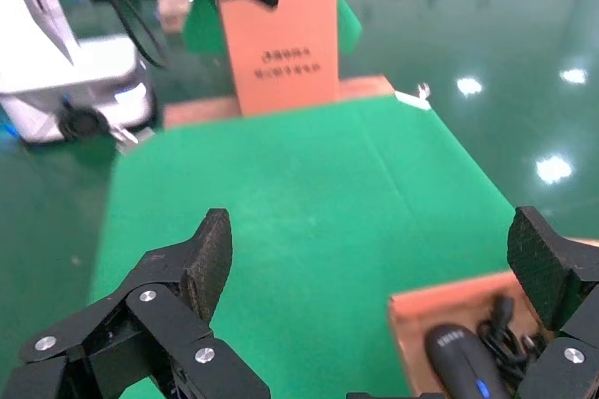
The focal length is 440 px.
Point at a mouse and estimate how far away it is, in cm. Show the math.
Pixel: (461, 357)
Opposite edges: (439, 378), (492, 356)
Size in pixels = √((492 − 439)² + (378 − 356)²) = 57 px
Real size ≈ 6.3 cm
Depth = focal length × real size ÷ size in pixels = 440 × 6.3 ÷ 57 = 48.6 cm
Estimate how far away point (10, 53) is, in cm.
179.3
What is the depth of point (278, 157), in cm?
75.3
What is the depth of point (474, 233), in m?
0.61
